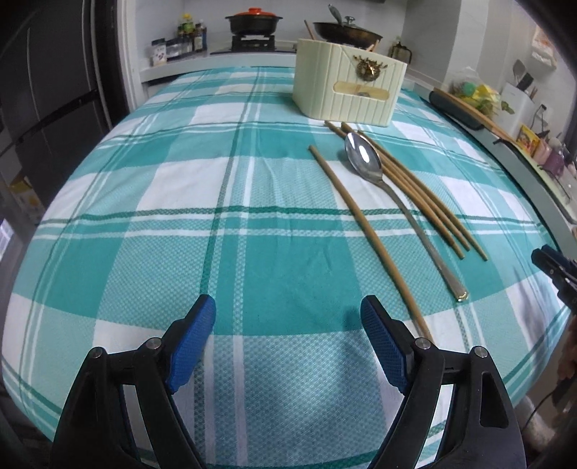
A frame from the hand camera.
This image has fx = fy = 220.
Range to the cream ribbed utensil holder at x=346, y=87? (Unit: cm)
Around 25.3 cm.
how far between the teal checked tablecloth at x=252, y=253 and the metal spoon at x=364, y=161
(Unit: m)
Around 0.145 m.
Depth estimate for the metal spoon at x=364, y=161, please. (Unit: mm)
Around 204 mm.
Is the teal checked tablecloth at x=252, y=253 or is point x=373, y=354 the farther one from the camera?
The teal checked tablecloth at x=252, y=253.
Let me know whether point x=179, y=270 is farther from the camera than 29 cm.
No.
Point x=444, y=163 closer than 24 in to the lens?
Yes.
